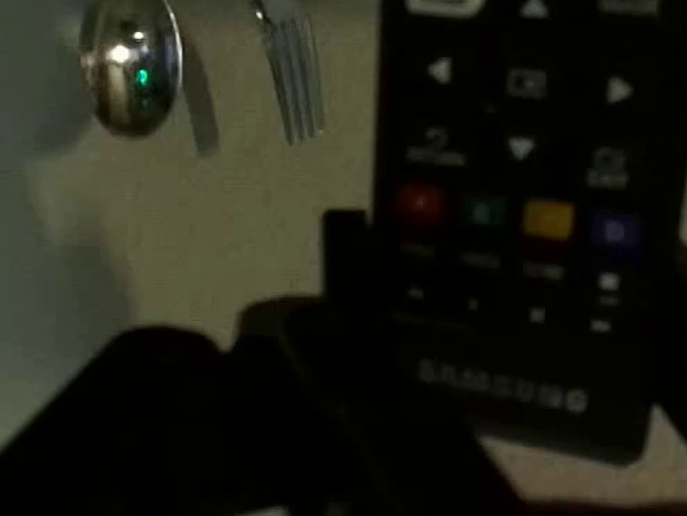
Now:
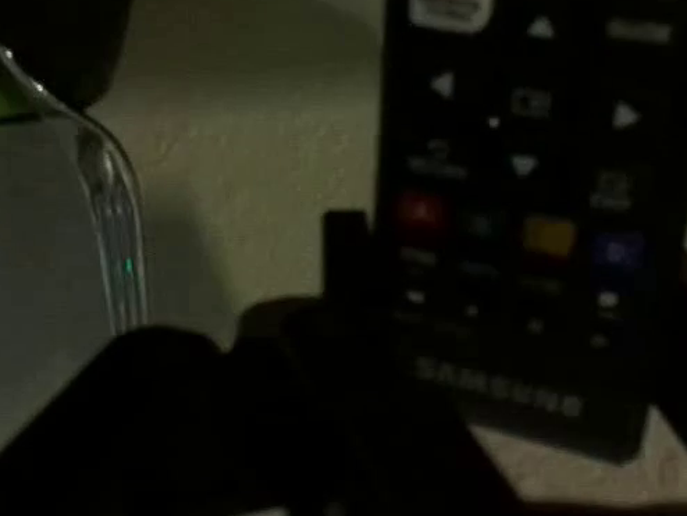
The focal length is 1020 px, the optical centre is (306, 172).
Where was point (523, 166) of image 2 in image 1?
moved
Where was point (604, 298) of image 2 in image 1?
moved
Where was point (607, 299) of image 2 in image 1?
moved
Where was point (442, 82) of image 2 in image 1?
moved
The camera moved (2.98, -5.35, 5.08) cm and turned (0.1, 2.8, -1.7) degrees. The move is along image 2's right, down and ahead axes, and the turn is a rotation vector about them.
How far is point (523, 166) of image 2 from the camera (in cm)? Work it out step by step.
Match in image 1: it moved, so can't triangulate
Depth by eye: about 13.5 cm
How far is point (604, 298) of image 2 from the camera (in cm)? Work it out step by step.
Match in image 1: it moved, so can't triangulate
Depth by eye: about 13.9 cm
